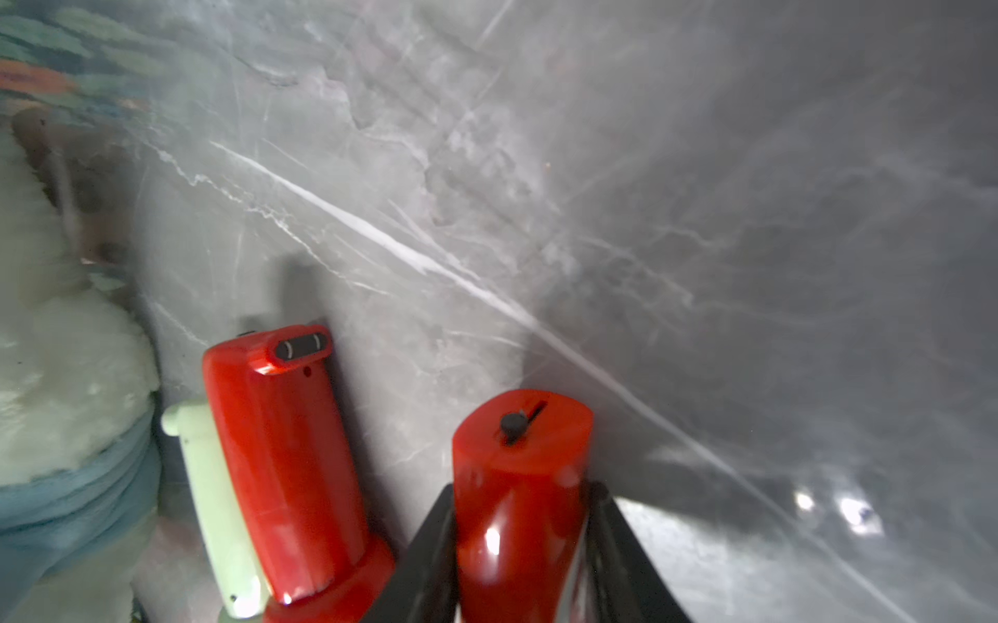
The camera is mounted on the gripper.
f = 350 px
the small black knob seen at x=513, y=423 relative to gripper = Left by 0.1 cm, then up by 3.1 cm, then back by 0.4 cm
